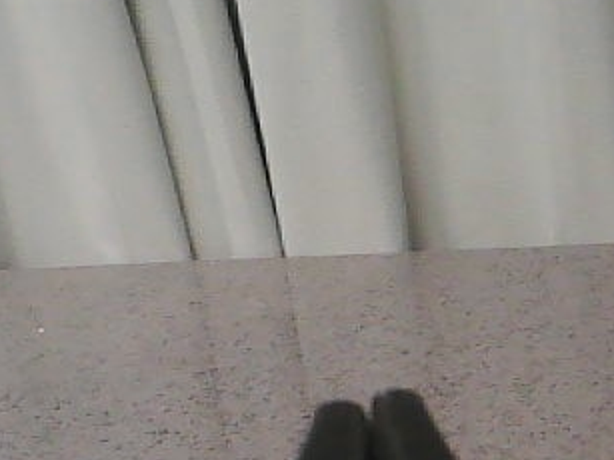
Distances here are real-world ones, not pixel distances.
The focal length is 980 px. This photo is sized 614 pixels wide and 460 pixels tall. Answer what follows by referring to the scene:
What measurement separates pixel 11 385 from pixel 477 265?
0.296m

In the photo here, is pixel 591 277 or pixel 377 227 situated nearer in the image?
pixel 591 277

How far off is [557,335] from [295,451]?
0.161 meters

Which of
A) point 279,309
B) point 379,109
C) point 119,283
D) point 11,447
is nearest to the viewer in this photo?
point 11,447

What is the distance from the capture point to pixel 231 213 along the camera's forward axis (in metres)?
0.728

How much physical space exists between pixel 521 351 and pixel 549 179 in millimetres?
171

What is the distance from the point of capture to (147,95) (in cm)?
73.6

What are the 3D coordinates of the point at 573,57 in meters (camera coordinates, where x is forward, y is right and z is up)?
(0.605, 0.167, 0.109)

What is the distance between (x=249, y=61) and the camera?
679mm

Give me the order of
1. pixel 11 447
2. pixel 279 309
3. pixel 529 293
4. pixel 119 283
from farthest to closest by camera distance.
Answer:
pixel 119 283, pixel 279 309, pixel 529 293, pixel 11 447

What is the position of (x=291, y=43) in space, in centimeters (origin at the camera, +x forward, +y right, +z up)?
(66.3, -1.1, 12.7)

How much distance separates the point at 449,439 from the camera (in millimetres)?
439

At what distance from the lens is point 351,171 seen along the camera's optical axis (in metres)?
0.683

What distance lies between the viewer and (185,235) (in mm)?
761

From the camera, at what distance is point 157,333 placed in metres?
0.621

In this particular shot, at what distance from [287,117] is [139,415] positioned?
0.252 metres

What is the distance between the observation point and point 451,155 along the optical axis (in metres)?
0.688

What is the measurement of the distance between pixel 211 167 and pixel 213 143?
0.075ft

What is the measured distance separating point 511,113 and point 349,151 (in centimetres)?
11.4

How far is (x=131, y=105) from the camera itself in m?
0.734

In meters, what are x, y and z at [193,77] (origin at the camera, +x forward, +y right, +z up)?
(0.703, -0.081, 0.109)

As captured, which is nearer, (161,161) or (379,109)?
(379,109)

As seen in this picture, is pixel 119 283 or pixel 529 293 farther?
pixel 119 283
